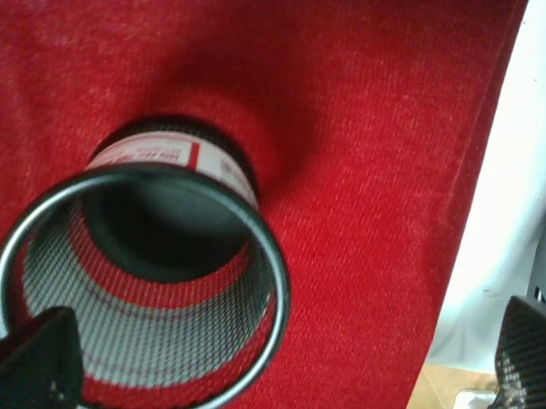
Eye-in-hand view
What's the z-distance of the white-and-red label seen at [160, 155] from the camera (cm)? Reply in plain English.
Looking through the camera, the white-and-red label seen at [160, 155] is about 16.9 cm away.
What's the z-distance of the spot at [491, 366] from the camera (cm)? Reply in plain English.
Looking through the camera, the spot at [491, 366] is about 53.2 cm away.
What's the z-distance of the spot at [342, 261] from the camera (cm)? Reply in plain English.
Looking through the camera, the spot at [342, 261] is about 27.6 cm away.
What's the z-distance of the spot at [536, 66] from the camera (cm)? Reply in plain English.
Looking through the camera, the spot at [536, 66] is about 42.8 cm away.
What's the z-distance of the spot at [98, 127] from the camera (cm)? Reply in plain English.
Looking through the camera, the spot at [98, 127] is about 24.0 cm away.
What's the z-distance of the spot at [470, 145] from the camera (cm)? Reply in plain English.
Looking through the camera, the spot at [470, 145] is about 26.1 cm away.
Could you check which is nearer to the camera, the spot at [394, 169] or the spot at [169, 136]? Reply in plain English.
Between the spot at [394, 169] and the spot at [169, 136], the one closer to the camera is the spot at [169, 136].
Determine the distance from the spot at [394, 169] to the white-and-red label seen at [160, 155]. I need it in cm. Reply in plain English.
Measured in 3D, the distance from the spot at [394, 169] to the white-and-red label seen at [160, 155] is 13.3 cm.
